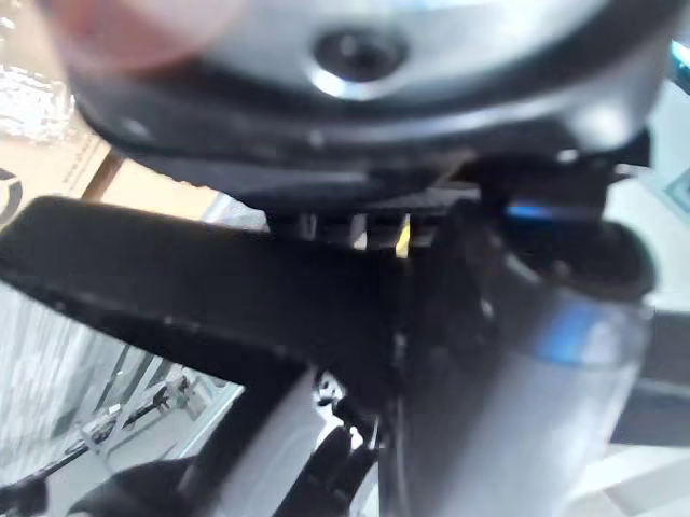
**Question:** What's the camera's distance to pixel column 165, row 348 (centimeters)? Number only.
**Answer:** 8.0

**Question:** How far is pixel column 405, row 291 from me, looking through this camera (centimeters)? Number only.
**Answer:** 8.1

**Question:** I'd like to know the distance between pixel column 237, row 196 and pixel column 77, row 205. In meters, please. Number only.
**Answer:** 0.056

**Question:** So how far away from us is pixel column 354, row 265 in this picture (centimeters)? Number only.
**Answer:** 8.6

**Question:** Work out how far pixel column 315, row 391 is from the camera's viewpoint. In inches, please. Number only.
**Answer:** 2.9

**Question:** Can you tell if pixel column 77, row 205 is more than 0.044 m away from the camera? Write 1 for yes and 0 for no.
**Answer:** 1

